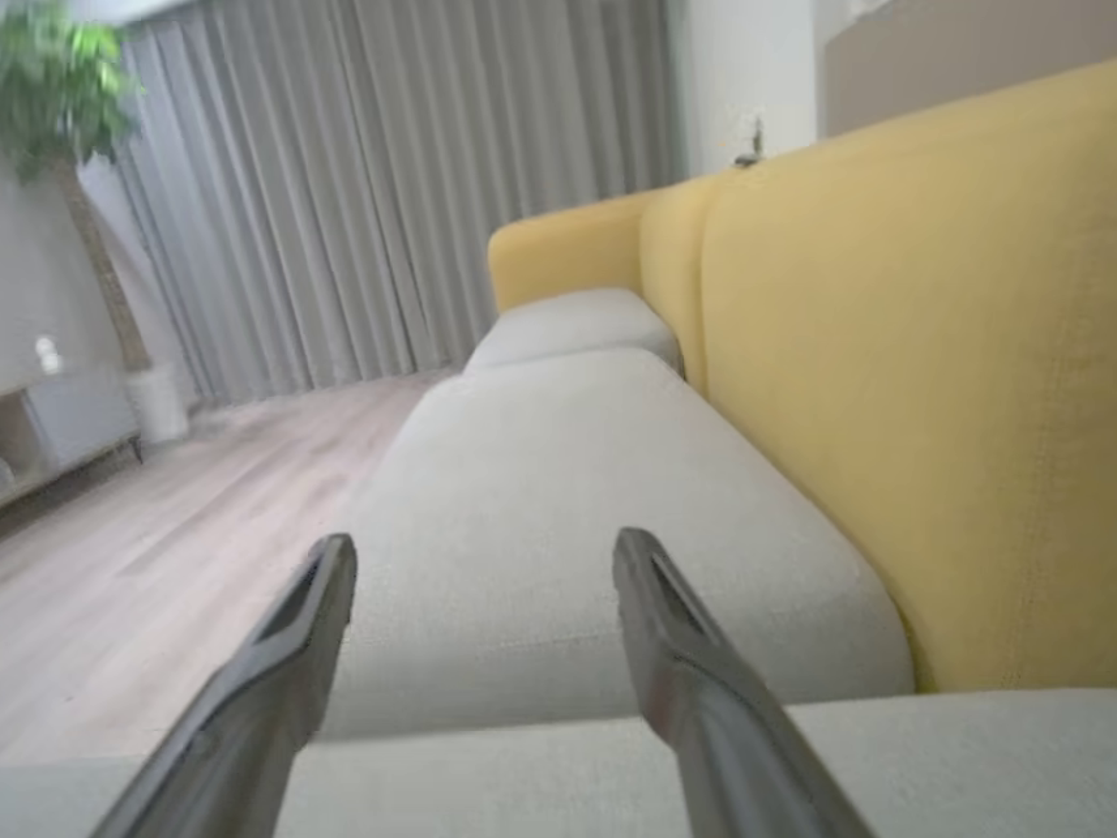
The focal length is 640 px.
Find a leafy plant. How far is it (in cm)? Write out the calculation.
Position in the image: (37, 88)
Edges: (1, 152), (88, 24)
Size in the image = √((88 - 1)² + (152 - 24)²) = 155 px
Real size ≈ 66.4 cm
Distance from the camera = focal length · real size / size in the image = 640 · 66.4 / 155 = 274.2 cm
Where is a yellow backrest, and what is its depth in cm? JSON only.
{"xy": [1005, 274], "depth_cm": 38.3}
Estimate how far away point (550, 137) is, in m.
3.168
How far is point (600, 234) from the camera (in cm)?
251.8
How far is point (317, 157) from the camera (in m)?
3.347
